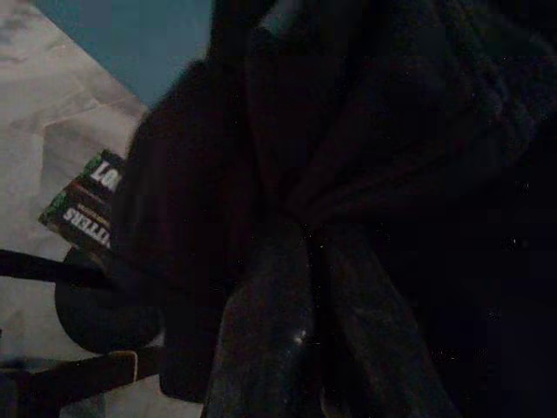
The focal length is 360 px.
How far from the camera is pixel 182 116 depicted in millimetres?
84

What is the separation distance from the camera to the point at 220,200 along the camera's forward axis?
8.6cm

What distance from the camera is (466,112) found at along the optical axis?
2.89 inches

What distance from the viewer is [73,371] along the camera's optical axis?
17.21 inches

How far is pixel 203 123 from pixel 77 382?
1.578ft

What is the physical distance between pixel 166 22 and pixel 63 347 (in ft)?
2.572

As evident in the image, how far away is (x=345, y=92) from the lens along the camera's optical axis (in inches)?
3.06

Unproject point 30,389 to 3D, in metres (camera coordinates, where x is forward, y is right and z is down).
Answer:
(0.366, -0.260, 0.187)

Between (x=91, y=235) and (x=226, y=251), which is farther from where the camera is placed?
(x=91, y=235)

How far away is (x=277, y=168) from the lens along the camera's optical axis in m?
0.083

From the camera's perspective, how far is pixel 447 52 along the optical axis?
0.237 ft

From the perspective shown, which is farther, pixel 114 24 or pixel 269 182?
pixel 114 24

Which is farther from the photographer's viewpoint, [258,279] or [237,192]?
[237,192]

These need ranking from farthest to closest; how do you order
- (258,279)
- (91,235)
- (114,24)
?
(91,235), (114,24), (258,279)

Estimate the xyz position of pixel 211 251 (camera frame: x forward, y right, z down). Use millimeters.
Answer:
(88, -17, 10)

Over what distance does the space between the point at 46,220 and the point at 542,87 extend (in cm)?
78.7

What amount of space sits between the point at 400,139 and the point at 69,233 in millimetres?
718

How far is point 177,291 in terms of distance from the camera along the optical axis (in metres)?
0.089

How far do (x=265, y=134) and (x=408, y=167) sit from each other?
33 mm

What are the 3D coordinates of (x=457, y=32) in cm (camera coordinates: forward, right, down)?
(7.3, 3.7, -3.7)

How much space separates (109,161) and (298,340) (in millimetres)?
743

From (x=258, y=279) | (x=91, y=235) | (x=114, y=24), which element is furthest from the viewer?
(x=91, y=235)

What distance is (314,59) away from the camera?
0.074 m
